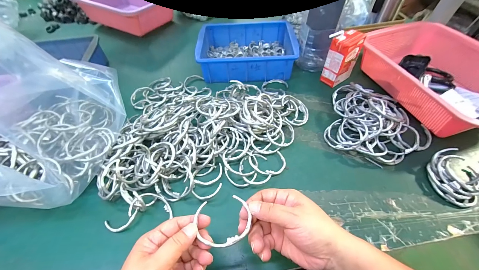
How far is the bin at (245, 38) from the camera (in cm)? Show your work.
Endpoints: (194, 54), (299, 50)
Actual size ≈ 27.9 cm
Size in pixels = sqrt((299 - 194)^2 + (54 - 50)^2) = 105 px
Focal length ≈ 200 px
Distance = focal length * actual size / size in pixels = 200 * 27.9 / 105 = 53.1 cm
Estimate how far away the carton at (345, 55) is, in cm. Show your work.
Endpoints: (352, 29), (332, 88)
Actual size ≈ 14.4 cm
Size in pixels = sqrt((352 - 332)^2 + (88 - 29)^2) = 62 px
Distance = focal length * actual size / size in pixels = 200 * 14.4 / 62 = 46.5 cm
